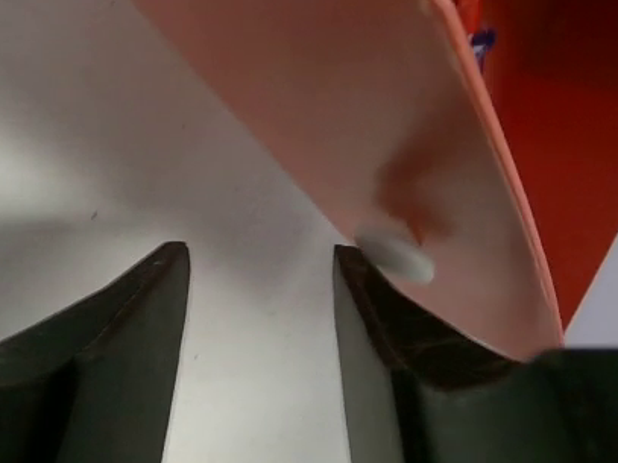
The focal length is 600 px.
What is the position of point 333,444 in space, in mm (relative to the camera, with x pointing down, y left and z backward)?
(143, -16, -414)

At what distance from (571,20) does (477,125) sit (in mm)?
204

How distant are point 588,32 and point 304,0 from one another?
0.695 feet

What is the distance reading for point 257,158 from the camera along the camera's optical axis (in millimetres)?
254

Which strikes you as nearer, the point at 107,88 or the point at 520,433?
the point at 520,433

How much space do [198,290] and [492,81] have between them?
0.477 feet

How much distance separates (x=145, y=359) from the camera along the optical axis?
10.9cm

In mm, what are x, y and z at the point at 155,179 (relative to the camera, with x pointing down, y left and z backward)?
(-19, 56, -213)

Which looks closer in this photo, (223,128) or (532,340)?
(532,340)

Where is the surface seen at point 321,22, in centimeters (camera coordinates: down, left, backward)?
(-2.5, -0.1, -6.9)

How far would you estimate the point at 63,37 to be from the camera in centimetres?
16.7

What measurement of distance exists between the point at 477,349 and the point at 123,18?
0.494 feet

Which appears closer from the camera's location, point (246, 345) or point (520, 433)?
point (520, 433)

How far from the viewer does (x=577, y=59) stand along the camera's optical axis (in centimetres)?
23.7

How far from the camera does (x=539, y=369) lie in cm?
4.0

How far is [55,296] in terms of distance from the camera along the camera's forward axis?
0.644 ft

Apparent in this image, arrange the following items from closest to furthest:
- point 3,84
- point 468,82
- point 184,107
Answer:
point 468,82 → point 3,84 → point 184,107

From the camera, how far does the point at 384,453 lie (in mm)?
78

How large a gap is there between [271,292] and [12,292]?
0.442ft

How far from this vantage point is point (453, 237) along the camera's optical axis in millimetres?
121

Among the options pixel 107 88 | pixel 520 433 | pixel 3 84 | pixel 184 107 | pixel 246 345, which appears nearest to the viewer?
pixel 520 433

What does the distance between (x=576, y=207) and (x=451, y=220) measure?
12.4 centimetres

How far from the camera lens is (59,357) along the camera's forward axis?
0.077 m
